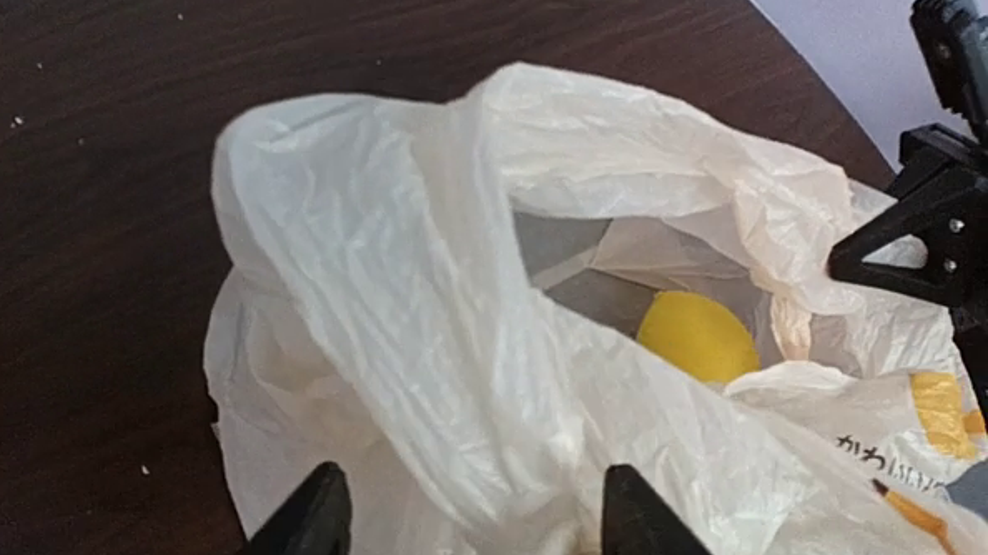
Input: If the gripper's fingertips can go 0.4m, is the yellow lemon-like fruit near (686, 328) too far away to reach in a straight line? (Y/N)
Output: N
Input: Is the cream plastic bag near (386, 343) sitting more than 0.011m off the gripper's centerline? (Y/N)
Output: Y
Input: The cream plastic bag near (386, 343) stays put while the yellow lemon-like fruit near (686, 328) is moved to it. Is that move closer to the camera or farther from the camera?
Output: closer
